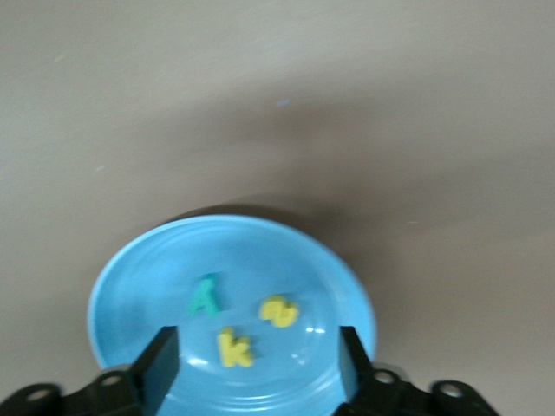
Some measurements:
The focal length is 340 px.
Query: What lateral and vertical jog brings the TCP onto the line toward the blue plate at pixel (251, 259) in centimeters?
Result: left 0.9, up 2.4
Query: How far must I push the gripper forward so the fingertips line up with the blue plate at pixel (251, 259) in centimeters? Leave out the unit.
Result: 6.9
